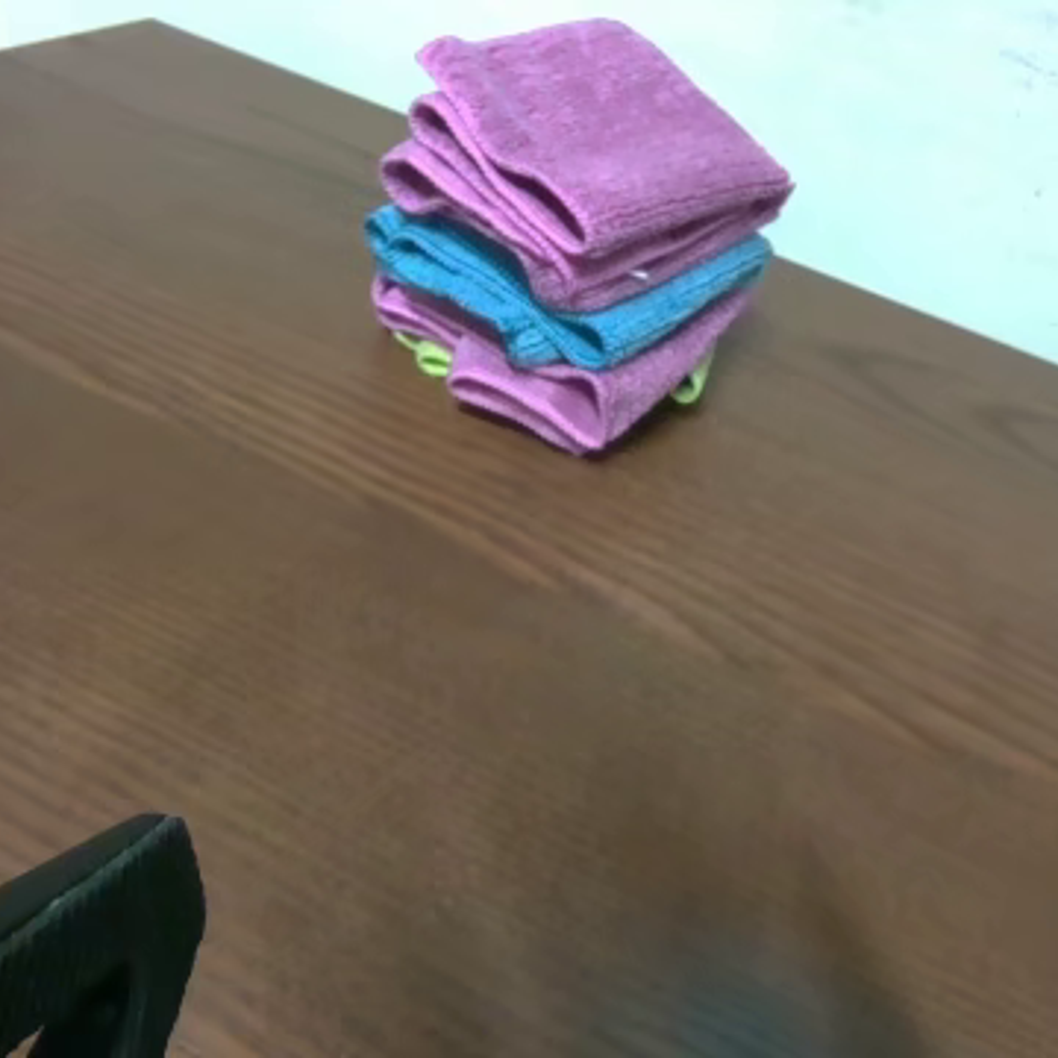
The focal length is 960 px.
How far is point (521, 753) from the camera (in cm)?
28.2
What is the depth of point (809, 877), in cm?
27.4
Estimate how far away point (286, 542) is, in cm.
32.2
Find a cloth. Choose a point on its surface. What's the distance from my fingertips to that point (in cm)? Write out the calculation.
Where the fingertips would meet: at (621, 869), depth ≈ 9.5 cm
Cloth: at (574, 151), depth ≈ 35.0 cm
Ahead = object depth − fingertip depth = 35.0 − 9.5 = 25.5 cm
Right of the fingertips ≈ -2.0 cm
Down from the fingertips ≈ -17.3 cm
Distance = √(ahead² + right² + down²) = √(25.5² + (-2.0)² + (-17.3)²) = 30.9 cm
